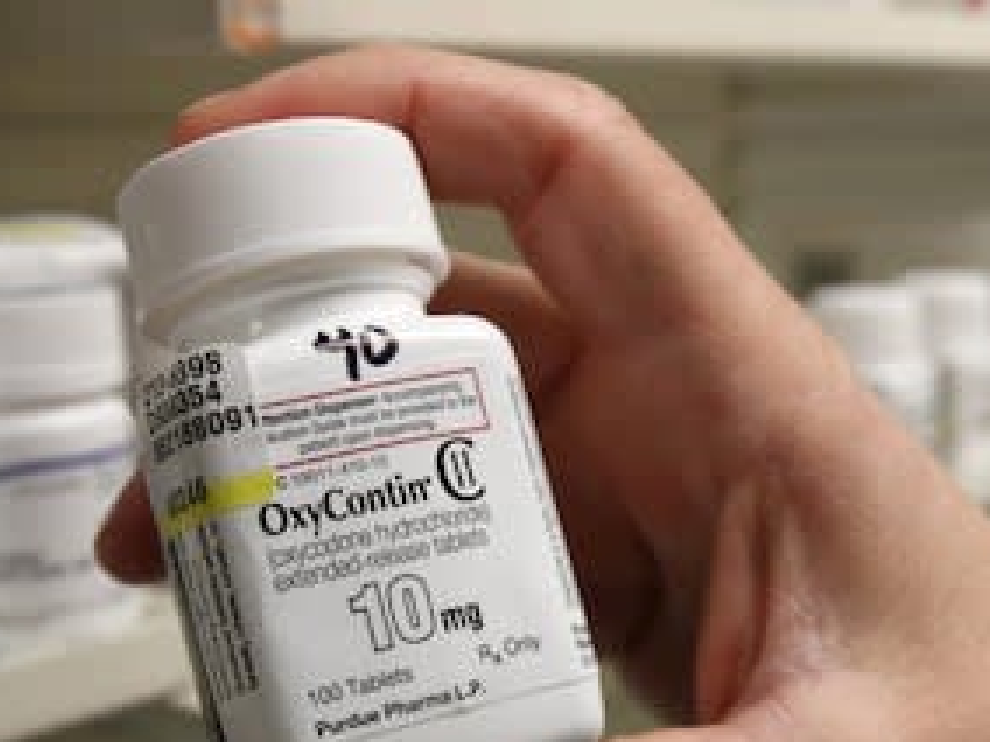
Input: Could you work out the distance between the white bottle cap seen at [274, 211] and the white pill bottle seen at [344, 484]?
(1) 0.015 meters
(2) 0.030 meters
(3) 0.062 meters
(4) 0.126 meters
Output: (2) 0.030 meters
Input: How far does the camera sit from the white bottle cap seen at [274, 211]?
(1) 0.147 meters
(2) 0.257 meters
Output: (2) 0.257 meters
Input: wondering how long the white bottle cap seen at [274, 211] is
(1) 0.039 meters
(2) 0.063 meters
(3) 0.100 meters
Output: (1) 0.039 meters
